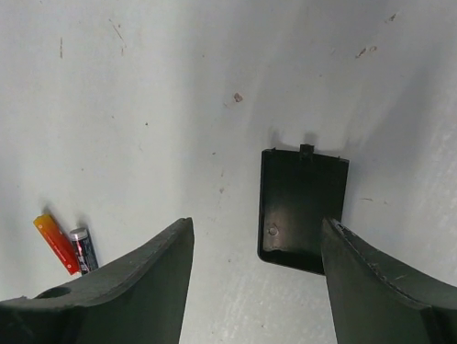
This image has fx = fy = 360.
Query: If a crop mistakenly cut the dark battery at (81,238) out of the photo, which half was removed, right or left?
[A] left
[B] right
Result: [A]
Query: To get the red-orange battery at (46,224) farther from the gripper, should someone slide it left or right in the camera image?
[A] left
[B] right
Result: [A]
Query: If I flick the dark battery at (81,238) sideways toward whichever left-or-right border of the image is farthest, does it go left or right?
[A] right
[B] left
Result: [A]
